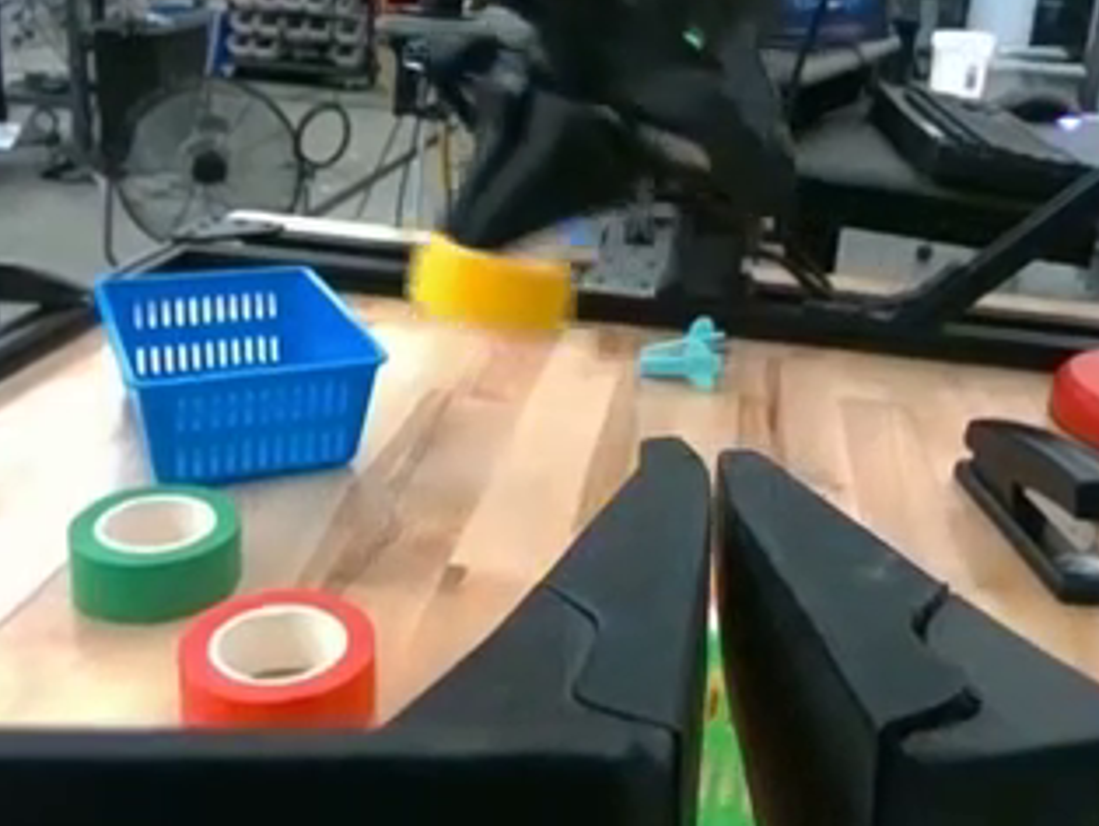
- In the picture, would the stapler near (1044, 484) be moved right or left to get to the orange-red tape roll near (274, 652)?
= left
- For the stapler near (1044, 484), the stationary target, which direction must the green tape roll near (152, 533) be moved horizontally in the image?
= right
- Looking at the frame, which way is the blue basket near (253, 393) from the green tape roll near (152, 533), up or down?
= up
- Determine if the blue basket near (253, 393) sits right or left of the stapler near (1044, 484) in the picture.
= left
